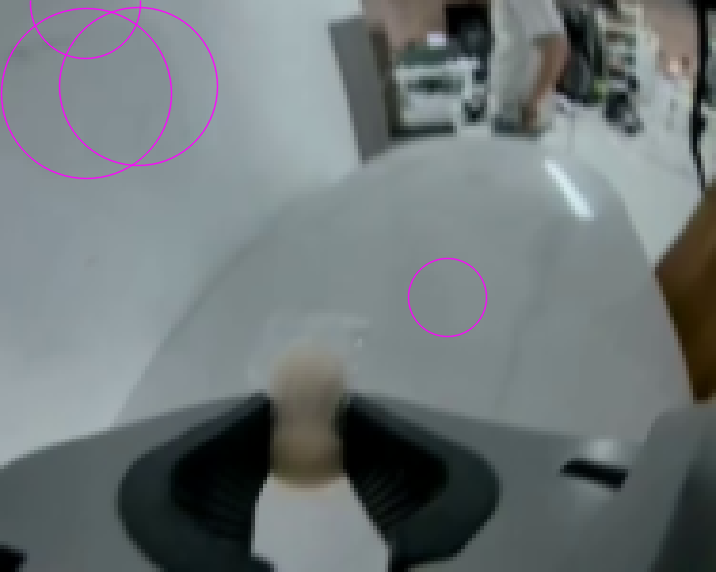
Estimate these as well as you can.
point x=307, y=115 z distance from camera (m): 0.568
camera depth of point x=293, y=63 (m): 0.484
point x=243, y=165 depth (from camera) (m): 0.358
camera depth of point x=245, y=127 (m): 0.351
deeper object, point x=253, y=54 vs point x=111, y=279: point x=253, y=54
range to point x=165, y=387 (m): 0.221
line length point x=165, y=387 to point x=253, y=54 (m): 0.546
